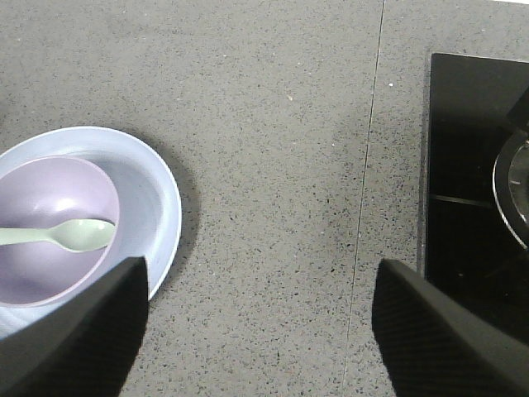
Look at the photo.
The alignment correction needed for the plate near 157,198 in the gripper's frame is 102 millimetres to the left and 85 millimetres down.
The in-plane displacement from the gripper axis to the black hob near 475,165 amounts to 213 millimetres to the right and 58 millimetres down.
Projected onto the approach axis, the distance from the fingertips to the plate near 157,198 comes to 268 millimetres.
